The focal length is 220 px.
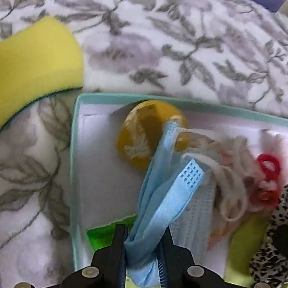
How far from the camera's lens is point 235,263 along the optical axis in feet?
0.515

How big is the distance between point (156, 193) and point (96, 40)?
0.167 m

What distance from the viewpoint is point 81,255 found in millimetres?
129

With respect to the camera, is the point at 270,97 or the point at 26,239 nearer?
the point at 26,239

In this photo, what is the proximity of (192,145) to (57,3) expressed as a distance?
218mm

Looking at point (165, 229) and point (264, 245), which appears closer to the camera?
point (165, 229)

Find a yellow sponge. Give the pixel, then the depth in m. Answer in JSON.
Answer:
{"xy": [22, 71], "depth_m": 0.136}

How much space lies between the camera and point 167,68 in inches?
8.19

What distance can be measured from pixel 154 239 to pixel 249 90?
0.697ft

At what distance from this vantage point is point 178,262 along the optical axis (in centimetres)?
8.2

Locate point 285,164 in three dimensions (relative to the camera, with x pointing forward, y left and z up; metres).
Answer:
(0.184, -0.139, -0.015)

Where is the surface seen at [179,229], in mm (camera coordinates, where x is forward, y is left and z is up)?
(119, -21, -49)

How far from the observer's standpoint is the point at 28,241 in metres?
0.130

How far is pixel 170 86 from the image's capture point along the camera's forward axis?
7.97 inches

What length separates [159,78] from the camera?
20.1cm

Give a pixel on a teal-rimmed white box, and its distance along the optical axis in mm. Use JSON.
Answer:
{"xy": [74, 157], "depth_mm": 135}

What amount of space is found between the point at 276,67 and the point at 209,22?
0.387 ft

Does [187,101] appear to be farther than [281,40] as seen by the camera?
No

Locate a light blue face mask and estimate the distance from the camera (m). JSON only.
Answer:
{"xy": [169, 193], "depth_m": 0.099}

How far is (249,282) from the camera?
0.499ft
